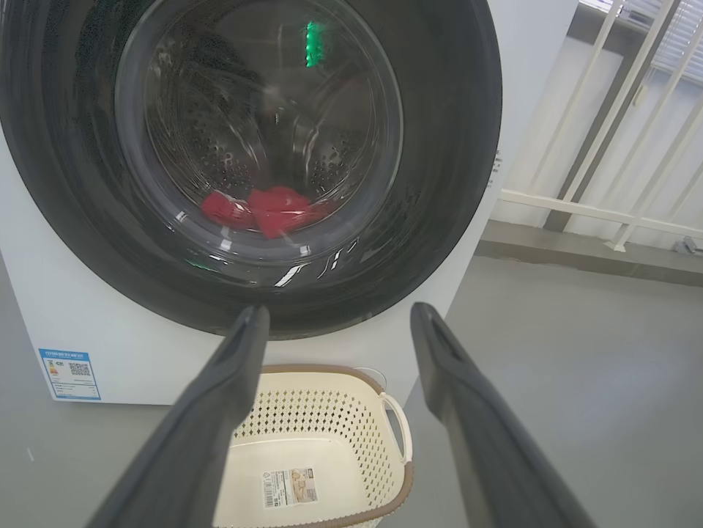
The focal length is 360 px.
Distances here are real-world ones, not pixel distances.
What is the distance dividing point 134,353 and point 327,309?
0.994 feet

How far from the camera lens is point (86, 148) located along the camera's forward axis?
1.105 ft

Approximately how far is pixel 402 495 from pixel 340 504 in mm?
144

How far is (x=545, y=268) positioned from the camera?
1.338m

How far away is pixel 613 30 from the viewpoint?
3.355 ft

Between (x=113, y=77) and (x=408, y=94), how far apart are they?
0.950 feet

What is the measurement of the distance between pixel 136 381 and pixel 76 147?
0.380m

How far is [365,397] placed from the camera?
573 mm

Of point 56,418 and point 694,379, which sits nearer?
point 56,418

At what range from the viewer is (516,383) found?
834 mm

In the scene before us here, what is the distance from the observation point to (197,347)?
534 mm

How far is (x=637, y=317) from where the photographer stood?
1182 mm

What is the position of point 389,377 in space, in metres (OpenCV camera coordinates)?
(0.063, 0.193, 0.622)

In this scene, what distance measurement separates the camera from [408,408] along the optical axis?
0.714m

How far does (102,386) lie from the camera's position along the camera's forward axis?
1.794ft

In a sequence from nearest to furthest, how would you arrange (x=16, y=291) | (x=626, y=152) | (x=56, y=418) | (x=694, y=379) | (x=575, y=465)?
(x=16, y=291), (x=56, y=418), (x=575, y=465), (x=694, y=379), (x=626, y=152)

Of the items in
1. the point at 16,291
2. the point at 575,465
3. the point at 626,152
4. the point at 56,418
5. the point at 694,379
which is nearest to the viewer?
the point at 16,291

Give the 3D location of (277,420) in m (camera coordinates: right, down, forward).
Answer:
(-0.123, 0.260, 0.597)

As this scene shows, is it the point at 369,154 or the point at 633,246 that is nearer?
the point at 369,154

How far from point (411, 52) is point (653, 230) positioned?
1.518m

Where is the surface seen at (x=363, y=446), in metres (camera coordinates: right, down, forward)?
(0.018, 0.291, 0.580)

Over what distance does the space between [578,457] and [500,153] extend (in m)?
0.628

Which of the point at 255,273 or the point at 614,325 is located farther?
the point at 614,325
